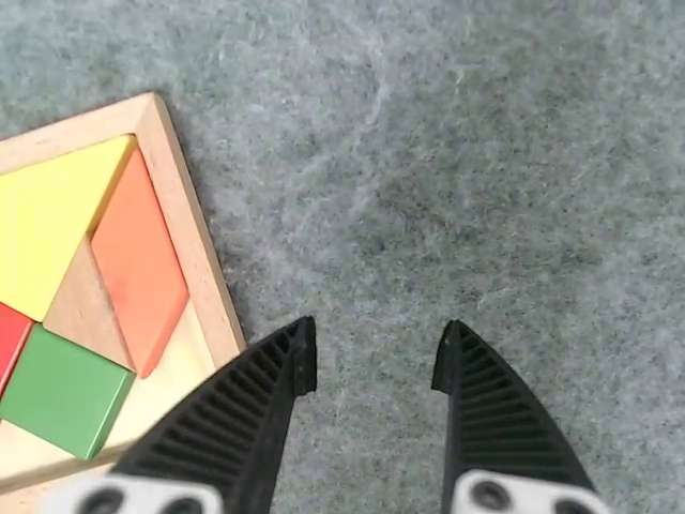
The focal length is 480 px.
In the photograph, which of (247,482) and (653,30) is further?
(653,30)

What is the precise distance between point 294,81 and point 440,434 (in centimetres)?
13.3

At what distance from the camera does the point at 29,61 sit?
170 mm

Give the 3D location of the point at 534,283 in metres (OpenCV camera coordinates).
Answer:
(0.068, 0.011, 0.169)

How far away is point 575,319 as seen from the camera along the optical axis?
6.68 inches

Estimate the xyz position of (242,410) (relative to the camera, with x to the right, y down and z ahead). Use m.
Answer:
(-0.018, 0.030, 0.093)

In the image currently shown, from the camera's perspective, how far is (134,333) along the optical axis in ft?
0.557

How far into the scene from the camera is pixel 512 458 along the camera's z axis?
0.286 ft

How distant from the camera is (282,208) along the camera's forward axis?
169 millimetres

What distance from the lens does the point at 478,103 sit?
0.538ft

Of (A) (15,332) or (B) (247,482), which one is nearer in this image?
(B) (247,482)

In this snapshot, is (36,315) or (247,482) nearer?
(247,482)

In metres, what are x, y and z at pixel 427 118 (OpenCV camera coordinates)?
(0.031, -0.045, 0.165)

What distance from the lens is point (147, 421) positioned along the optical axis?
177mm

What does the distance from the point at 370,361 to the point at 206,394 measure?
8.7 cm

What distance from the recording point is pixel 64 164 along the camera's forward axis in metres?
0.163

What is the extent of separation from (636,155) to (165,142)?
158 millimetres

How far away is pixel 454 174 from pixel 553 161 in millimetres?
34

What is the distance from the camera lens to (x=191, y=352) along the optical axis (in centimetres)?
17.4

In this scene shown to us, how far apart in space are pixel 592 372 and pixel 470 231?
65 millimetres
